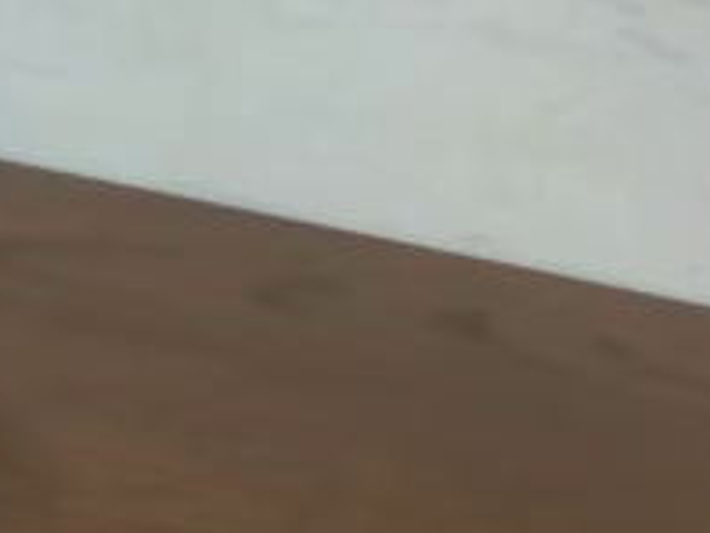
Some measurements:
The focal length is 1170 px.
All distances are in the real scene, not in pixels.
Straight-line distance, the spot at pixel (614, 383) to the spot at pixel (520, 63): 166 mm.
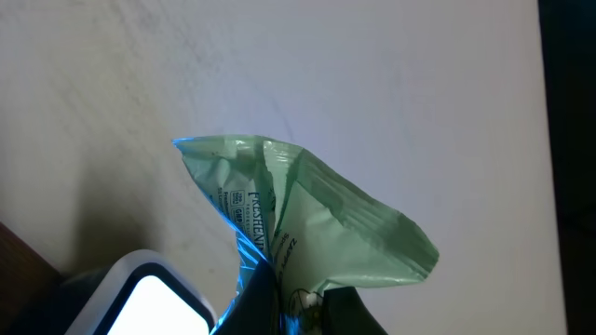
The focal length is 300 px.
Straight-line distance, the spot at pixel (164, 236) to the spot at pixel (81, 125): 86 mm.
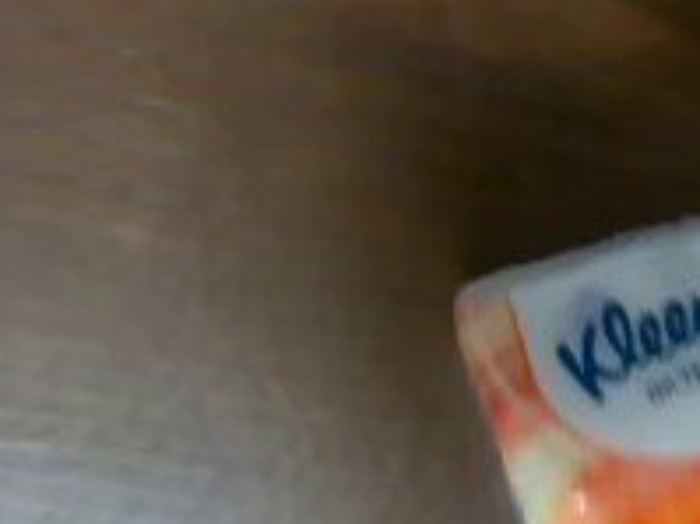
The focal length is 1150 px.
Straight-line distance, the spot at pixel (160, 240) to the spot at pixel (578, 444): 62 mm.
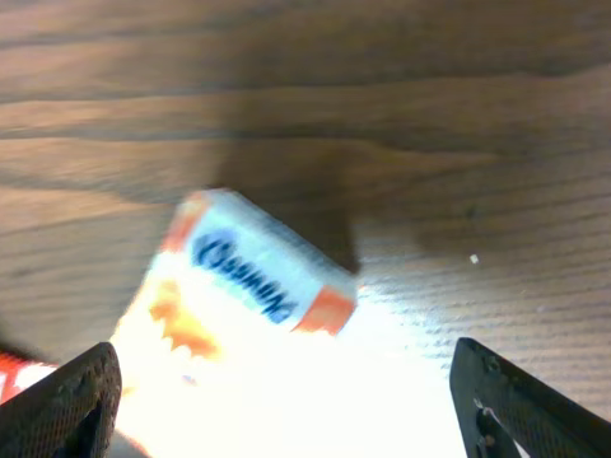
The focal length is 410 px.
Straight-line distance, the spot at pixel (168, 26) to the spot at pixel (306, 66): 44 mm.
